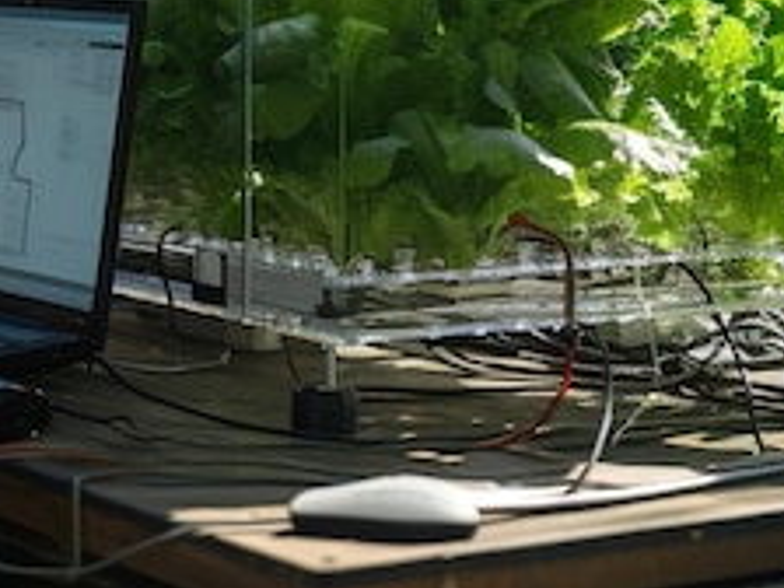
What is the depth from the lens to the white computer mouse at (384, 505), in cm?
143.2
